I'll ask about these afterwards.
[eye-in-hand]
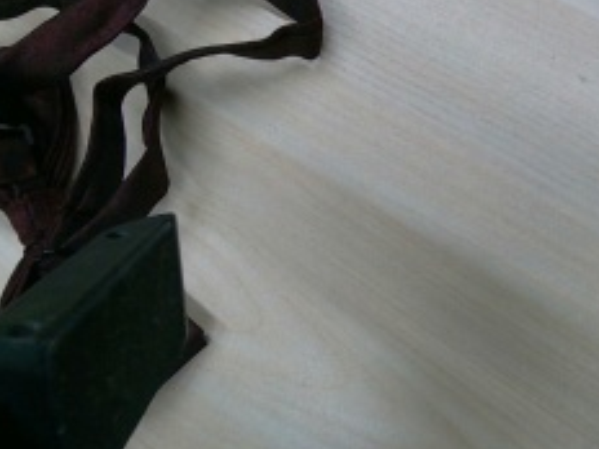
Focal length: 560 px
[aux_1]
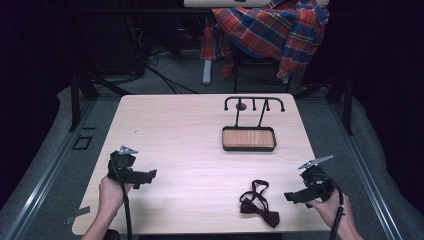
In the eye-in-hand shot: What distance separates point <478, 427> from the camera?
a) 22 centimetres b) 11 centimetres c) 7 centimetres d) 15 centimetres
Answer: d
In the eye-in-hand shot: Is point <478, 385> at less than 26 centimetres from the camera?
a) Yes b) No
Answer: a
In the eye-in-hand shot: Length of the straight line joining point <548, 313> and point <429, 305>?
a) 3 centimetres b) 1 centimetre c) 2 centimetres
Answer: a
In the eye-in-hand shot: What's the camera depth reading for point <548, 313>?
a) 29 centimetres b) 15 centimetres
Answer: b
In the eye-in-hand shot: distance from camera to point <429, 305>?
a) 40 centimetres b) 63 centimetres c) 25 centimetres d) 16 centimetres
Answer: d
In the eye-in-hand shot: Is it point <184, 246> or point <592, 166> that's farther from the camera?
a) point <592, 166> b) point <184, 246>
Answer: b
